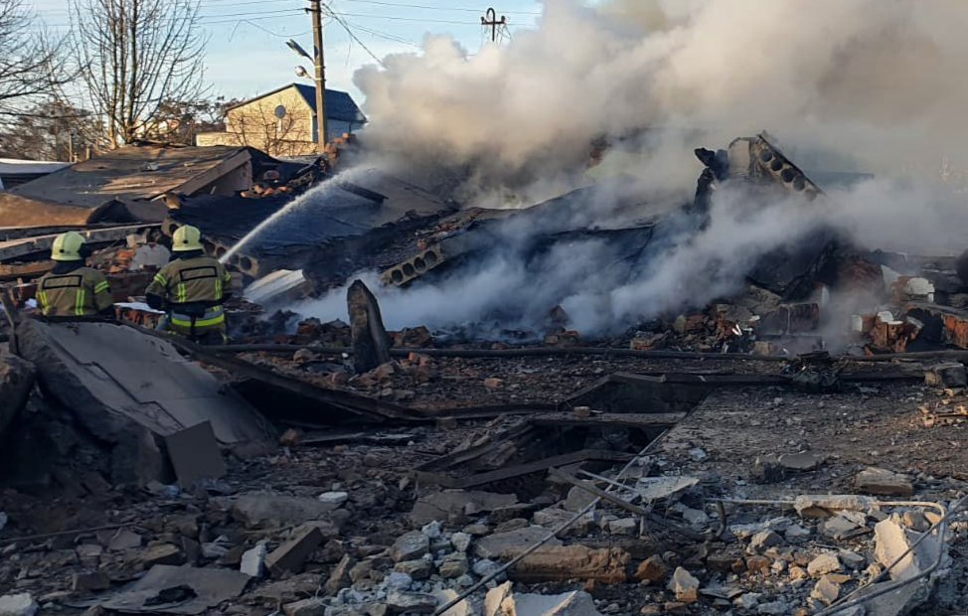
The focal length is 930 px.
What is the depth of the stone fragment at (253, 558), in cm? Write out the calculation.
Endpoints: (259, 541), (251, 577)
Actual size: about 16.8 cm
Size in pixels = sqrt((259 - 251)^2 + (577 - 541)^2) = 37 px
Depth = focal length * actual size / size in pixels = 930 * 16.8 / 37 = 422.3 cm
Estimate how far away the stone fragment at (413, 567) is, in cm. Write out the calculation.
Endpoints: (394, 571), (433, 567)
Actual size: about 16.7 cm
Size in pixels = sqrt((433 - 394)^2 + (571 - 567)^2) = 39 px
Depth = focal length * actual size / size in pixels = 930 * 16.7 / 39 = 398.2 cm
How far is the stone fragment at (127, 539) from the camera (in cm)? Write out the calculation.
Endpoints: (109, 540), (142, 540)
Actual size: about 15.8 cm
Size in pixels = 142 - 109 = 33 px
Depth = focal length * actual size / size in pixels = 930 * 15.8 / 33 = 445.3 cm
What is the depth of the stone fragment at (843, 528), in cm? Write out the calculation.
Endpoints: (819, 532), (864, 519)
Actual size: about 20.6 cm
Size in pixels = sqrt((864 - 819)^2 + (532 - 519)^2) = 47 px
Depth = focal length * actual size / size in pixels = 930 * 20.6 / 47 = 407.6 cm
